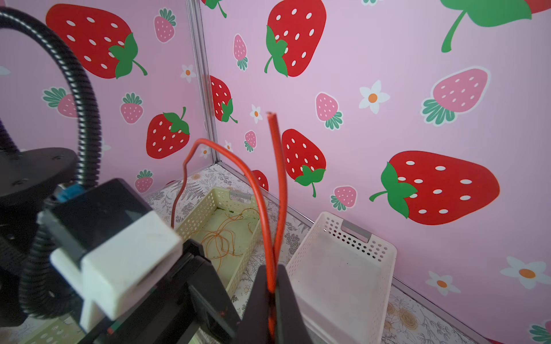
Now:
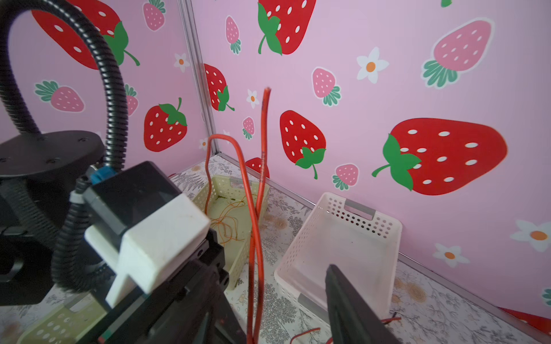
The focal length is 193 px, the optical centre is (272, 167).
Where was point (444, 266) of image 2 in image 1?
[436, 293]
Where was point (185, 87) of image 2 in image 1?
[190, 96]
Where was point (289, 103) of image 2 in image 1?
[291, 122]
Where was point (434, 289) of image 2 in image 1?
[425, 317]
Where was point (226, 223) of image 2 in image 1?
[223, 237]
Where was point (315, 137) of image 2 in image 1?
[316, 157]
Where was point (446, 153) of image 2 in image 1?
[442, 187]
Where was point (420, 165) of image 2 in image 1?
[416, 195]
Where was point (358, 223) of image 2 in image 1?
[354, 244]
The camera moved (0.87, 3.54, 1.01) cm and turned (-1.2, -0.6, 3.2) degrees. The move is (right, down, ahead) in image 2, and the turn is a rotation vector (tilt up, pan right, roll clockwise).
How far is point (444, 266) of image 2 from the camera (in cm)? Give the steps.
In image 1: (436, 293)
Lens distortion: small, but non-square pixels can throw off triangulation
Depth by eye ≈ 47.1 cm
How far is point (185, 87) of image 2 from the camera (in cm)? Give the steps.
In image 1: (190, 96)
Lens distortion: small
Corrected for the turn = (190, 96) rotated by (1.2, 0.6, -3.2) degrees = (188, 96)
Parallax in y = 96 − 87 = 9 px, too small to triangulate
Depth by eye ≈ 77.9 cm
